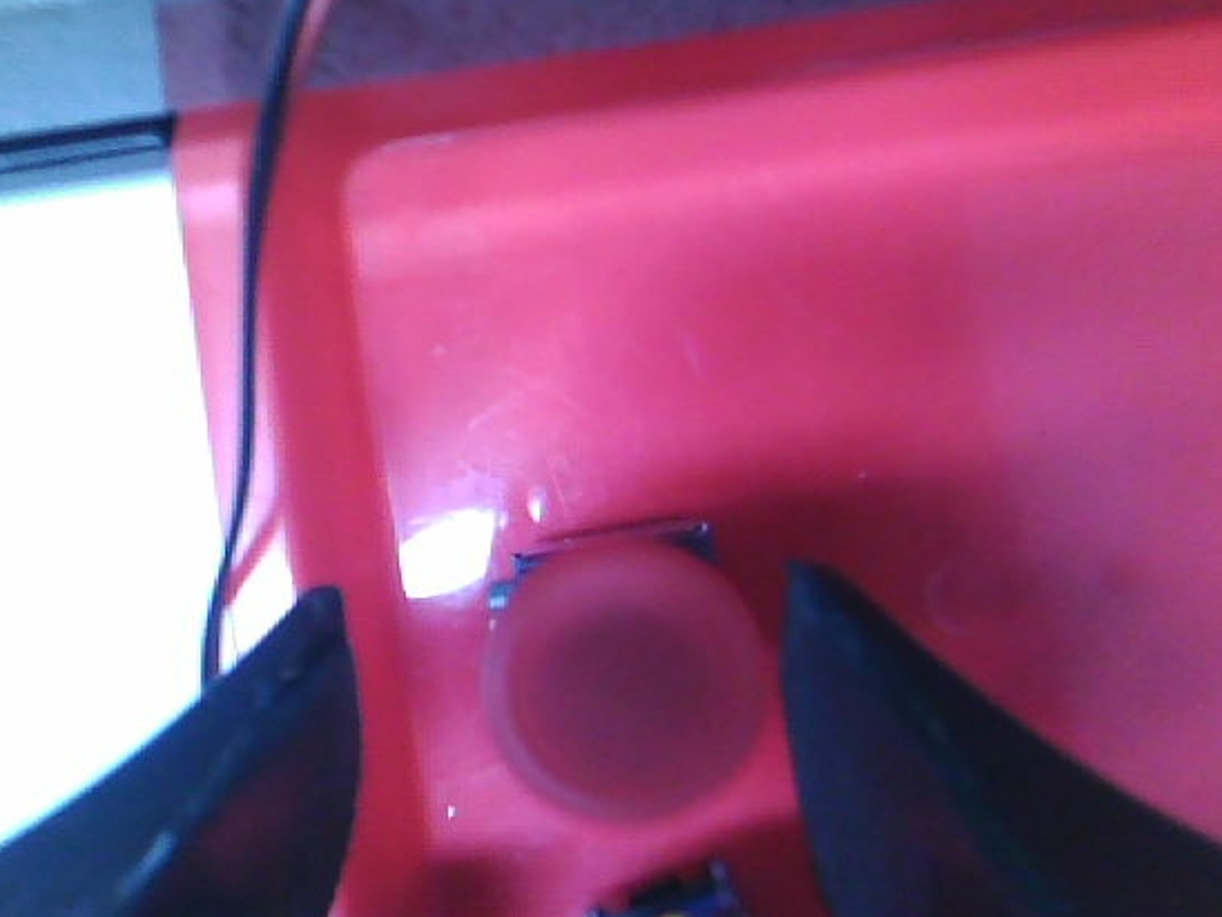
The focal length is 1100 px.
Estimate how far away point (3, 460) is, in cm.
22.9
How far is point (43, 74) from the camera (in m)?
0.156
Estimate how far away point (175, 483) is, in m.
0.227
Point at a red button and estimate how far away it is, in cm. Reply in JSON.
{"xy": [621, 668], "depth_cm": 14.3}
